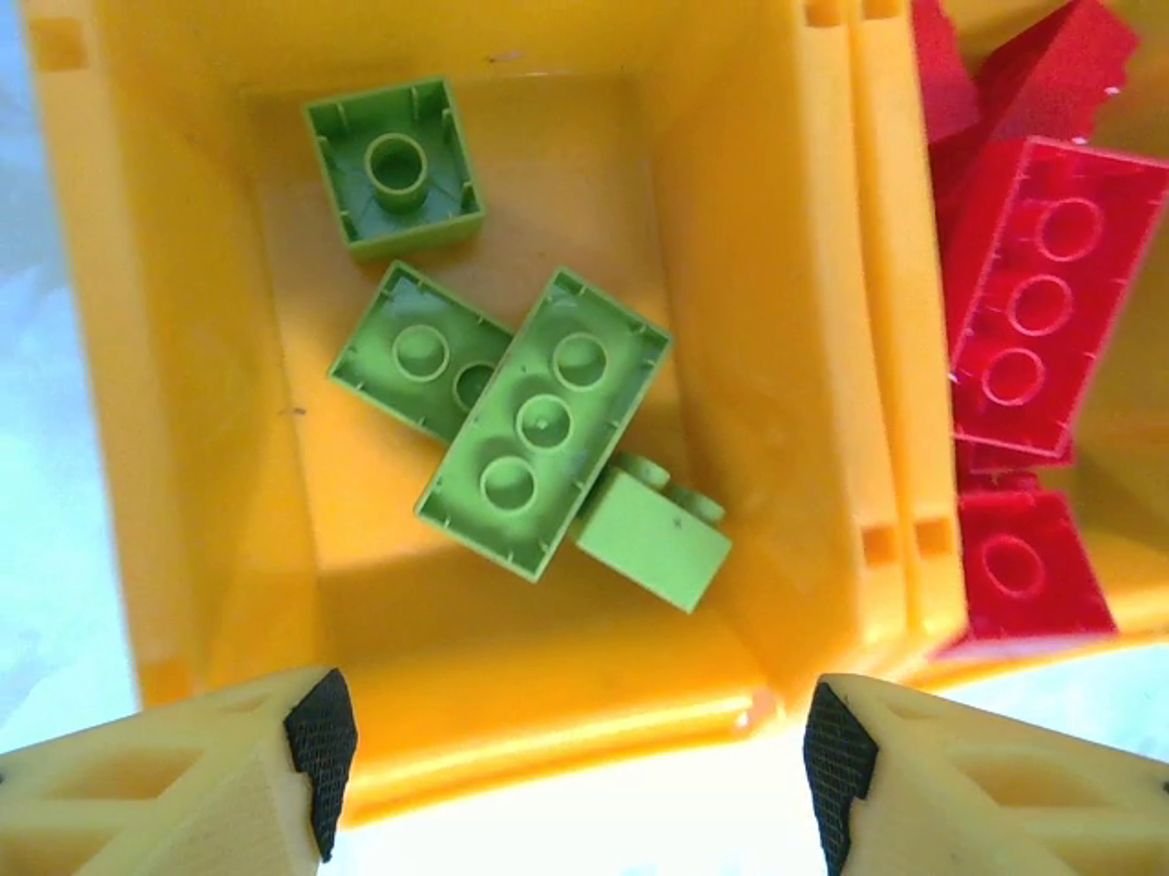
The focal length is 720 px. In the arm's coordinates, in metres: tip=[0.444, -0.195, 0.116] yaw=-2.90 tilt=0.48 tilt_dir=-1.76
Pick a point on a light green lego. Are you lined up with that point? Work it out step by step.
Light green lego: at (421, 356)
Where the gripper would land: (499, 569)
Gap right in the picture ≈ -0.020 m
Gap up in the picture ≈ 0.052 m
Picture right, in the arm's axes = (cos(yaw), sin(yaw)) = (cos(-2.90), sin(-2.90)) = (-0.971, -0.239)
Picture up, in the arm's axes = (-sin(yaw), cos(yaw)) = (0.239, -0.971)
Move = gap right × picture right + gap up × picture up = -0.020 × (-0.971, -0.239) + 0.052 × (0.239, -0.971) = (0.032, -0.046) m
New position = tip + move = (0.444, -0.195) + (0.032, -0.046) = (0.476, -0.241) m
Length of the move = √(0.032² + (-0.046)²) = 0.056 m
Lined up (within 0.02 m)? 0.056 ≥ 0.02, so no
